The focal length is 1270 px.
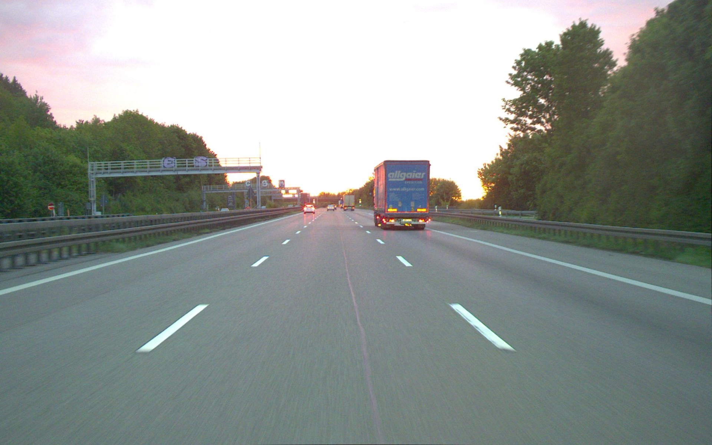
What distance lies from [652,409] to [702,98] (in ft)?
119

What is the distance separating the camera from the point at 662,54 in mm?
51436

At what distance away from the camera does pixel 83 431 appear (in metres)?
8.94

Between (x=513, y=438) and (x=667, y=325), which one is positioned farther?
(x=667, y=325)

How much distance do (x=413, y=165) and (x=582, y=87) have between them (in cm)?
1035

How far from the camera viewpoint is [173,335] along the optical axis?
1528 centimetres

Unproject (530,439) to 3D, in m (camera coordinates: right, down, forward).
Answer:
(1.18, 1.47, 8.53)

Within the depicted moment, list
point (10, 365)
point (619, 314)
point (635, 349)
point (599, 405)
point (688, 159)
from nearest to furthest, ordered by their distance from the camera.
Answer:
point (599, 405) → point (10, 365) → point (635, 349) → point (619, 314) → point (688, 159)

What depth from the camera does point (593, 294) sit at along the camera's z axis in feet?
71.0

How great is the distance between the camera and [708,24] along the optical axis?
40918 mm

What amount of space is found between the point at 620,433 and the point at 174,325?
8993mm

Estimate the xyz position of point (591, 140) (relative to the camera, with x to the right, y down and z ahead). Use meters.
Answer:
(12.83, -4.14, 68.63)

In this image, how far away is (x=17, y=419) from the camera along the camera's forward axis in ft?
30.8

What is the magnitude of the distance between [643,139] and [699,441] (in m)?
47.2

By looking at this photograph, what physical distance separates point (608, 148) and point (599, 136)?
3607 mm

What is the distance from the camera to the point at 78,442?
337 inches

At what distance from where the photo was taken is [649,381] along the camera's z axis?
11.3 m

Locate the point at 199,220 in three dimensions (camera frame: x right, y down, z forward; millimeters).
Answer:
(-8099, 124, 66892)

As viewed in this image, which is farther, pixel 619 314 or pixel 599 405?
pixel 619 314

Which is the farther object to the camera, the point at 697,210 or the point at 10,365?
the point at 697,210

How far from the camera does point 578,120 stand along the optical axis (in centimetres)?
7174

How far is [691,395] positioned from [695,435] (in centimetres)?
187

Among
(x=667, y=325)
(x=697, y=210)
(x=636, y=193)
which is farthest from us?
(x=636, y=193)
